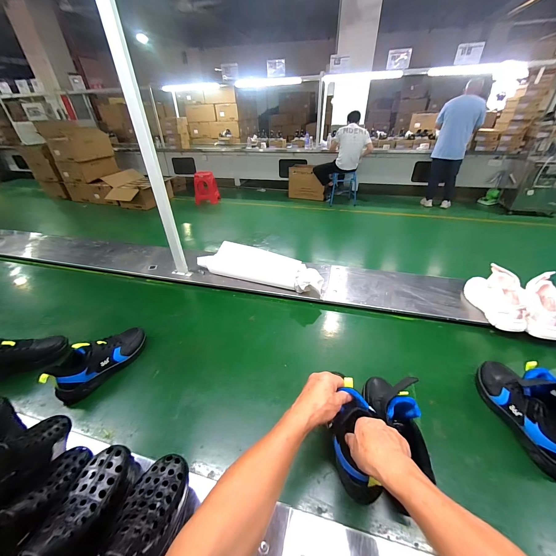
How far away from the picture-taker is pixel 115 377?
0.673 meters

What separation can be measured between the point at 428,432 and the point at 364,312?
1.215 feet

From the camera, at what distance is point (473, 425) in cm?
56.0

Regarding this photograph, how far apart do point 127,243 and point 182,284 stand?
355 mm

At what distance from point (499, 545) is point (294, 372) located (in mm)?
450

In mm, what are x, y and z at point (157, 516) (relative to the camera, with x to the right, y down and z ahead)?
(-161, 318, 327)

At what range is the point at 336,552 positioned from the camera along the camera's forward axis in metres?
0.496

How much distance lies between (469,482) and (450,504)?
1.034ft

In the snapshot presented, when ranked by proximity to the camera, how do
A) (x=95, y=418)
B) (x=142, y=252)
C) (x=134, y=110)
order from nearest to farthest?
(x=95, y=418) < (x=134, y=110) < (x=142, y=252)

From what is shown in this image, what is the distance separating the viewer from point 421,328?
2.571 feet

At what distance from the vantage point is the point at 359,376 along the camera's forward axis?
66.1cm

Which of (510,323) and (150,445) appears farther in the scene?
(510,323)

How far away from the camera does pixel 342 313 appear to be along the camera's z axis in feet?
2.740

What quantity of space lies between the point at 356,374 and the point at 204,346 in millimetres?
451

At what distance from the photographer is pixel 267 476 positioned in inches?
12.15

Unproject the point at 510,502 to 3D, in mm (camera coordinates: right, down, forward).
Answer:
(424, 409, 447)

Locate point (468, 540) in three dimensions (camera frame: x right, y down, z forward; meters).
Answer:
(0.181, 0.249, 0.233)

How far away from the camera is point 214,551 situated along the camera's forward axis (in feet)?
0.793

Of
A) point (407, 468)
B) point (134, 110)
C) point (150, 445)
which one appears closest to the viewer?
point (407, 468)

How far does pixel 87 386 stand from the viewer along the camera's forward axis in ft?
2.057

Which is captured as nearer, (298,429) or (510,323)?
(298,429)

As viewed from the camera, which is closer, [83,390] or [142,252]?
[83,390]

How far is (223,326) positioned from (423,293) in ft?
2.372
